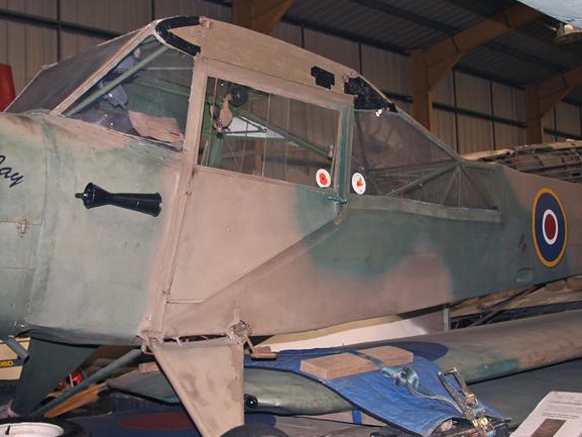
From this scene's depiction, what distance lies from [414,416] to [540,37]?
23.7 m

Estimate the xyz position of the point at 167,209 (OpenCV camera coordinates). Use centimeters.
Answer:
(-61, -5, 381)

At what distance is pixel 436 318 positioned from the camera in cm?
788

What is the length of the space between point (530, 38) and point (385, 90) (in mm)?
5397

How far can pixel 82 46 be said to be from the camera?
1704 cm

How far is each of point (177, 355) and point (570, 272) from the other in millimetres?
4342

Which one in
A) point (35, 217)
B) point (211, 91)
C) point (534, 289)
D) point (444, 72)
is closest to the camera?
point (35, 217)

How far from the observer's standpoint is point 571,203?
278 inches

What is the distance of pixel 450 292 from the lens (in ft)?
18.2

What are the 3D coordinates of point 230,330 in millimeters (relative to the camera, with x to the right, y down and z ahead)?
(-320, 590, 4052)

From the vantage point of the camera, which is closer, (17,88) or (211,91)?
(211,91)

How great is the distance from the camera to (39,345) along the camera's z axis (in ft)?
14.9

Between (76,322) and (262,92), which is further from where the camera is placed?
(262,92)

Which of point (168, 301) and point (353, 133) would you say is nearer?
point (168, 301)

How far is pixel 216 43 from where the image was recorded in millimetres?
4102

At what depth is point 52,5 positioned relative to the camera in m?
16.3

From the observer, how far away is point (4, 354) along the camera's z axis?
25.6ft

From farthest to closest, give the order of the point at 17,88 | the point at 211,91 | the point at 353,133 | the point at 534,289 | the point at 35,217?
the point at 17,88
the point at 534,289
the point at 353,133
the point at 211,91
the point at 35,217

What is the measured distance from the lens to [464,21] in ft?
75.5

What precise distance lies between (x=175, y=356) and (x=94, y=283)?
1.84ft

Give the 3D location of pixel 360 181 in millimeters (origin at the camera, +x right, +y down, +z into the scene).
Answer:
(427, -230, 4889)

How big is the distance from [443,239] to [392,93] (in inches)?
754

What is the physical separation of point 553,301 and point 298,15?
14.0 m
